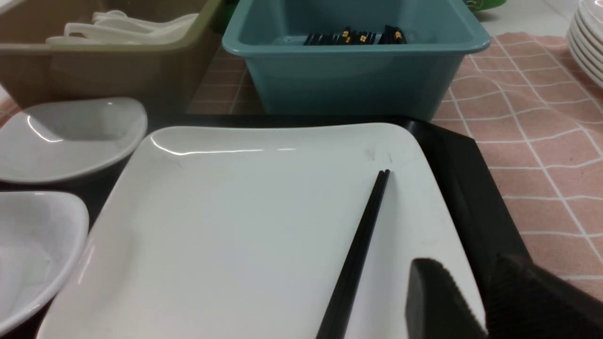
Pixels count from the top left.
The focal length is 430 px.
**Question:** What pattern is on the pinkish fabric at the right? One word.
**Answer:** Checked

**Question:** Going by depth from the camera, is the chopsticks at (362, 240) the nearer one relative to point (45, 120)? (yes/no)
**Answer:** yes

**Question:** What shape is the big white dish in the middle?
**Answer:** It's roughly rectangular with rounded corners.

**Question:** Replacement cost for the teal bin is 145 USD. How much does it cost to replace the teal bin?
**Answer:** 145 USD

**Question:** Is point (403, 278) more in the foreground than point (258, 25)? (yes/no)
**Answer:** yes

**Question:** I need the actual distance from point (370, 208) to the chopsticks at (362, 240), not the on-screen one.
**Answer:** 3.0 centimeters

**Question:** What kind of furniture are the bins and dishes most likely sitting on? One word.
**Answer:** Table

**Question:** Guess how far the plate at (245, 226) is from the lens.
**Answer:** 31.5 centimeters

